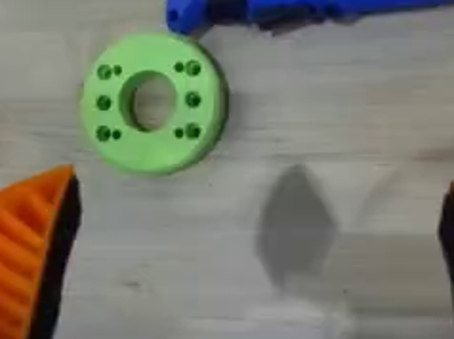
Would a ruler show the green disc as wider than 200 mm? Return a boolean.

False

